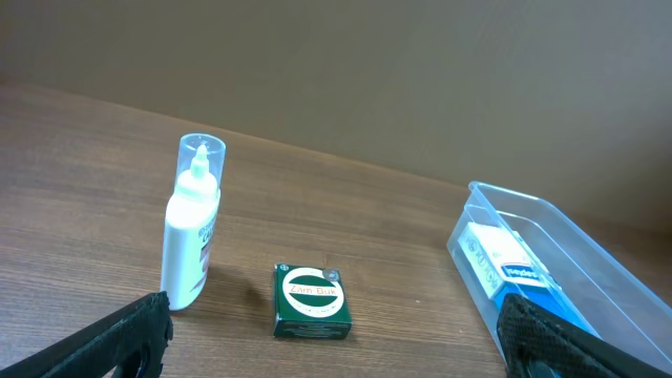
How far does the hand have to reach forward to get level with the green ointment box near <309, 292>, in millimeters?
155 millimeters
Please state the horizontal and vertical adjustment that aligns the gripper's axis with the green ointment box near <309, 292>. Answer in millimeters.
left: 24 millimeters, then down: 137 millimeters
